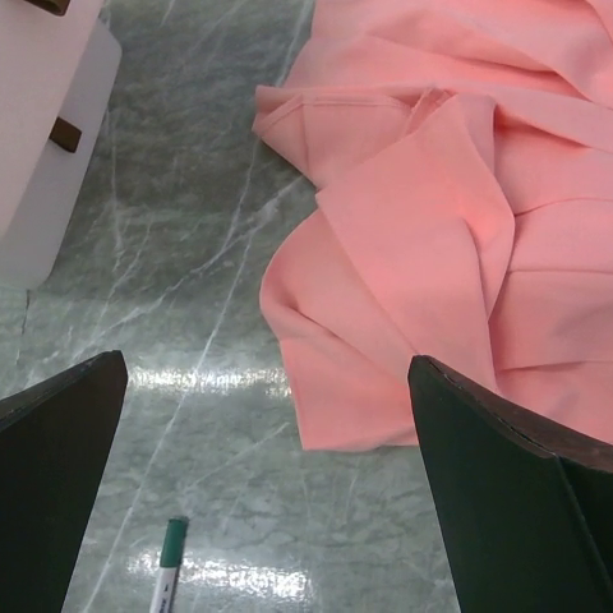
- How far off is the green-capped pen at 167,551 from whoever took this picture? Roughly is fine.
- 35 cm
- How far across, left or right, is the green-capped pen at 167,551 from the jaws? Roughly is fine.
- 7 cm left
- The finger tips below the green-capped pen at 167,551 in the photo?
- no
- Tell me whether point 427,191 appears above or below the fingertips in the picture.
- above
